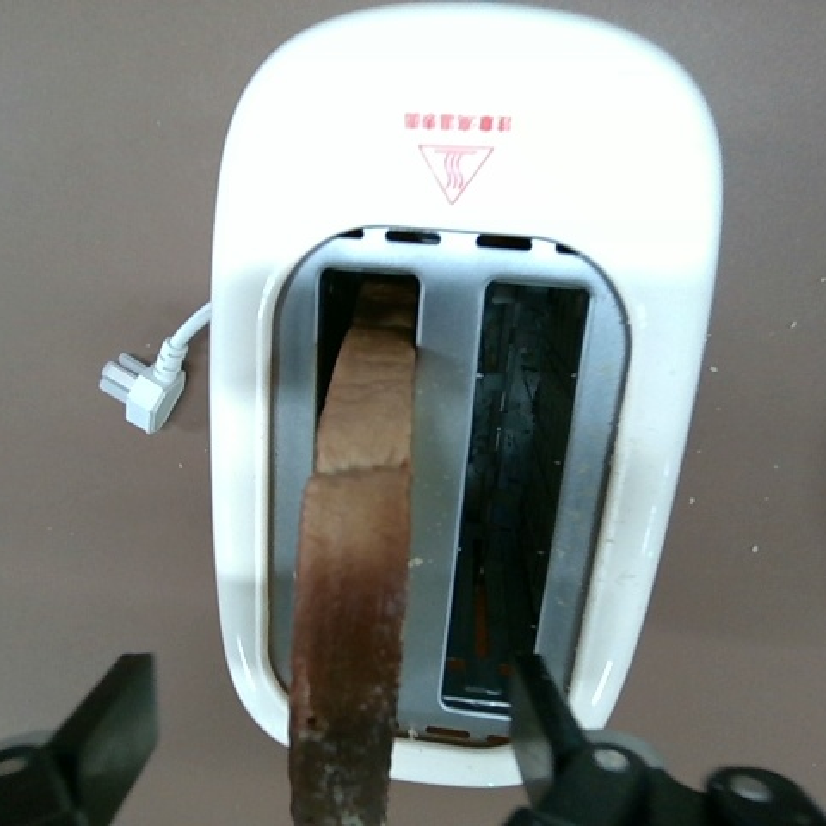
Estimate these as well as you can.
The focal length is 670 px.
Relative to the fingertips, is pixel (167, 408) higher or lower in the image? Higher
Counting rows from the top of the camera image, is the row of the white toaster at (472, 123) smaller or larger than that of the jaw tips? Smaller
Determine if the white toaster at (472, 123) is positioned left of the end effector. No
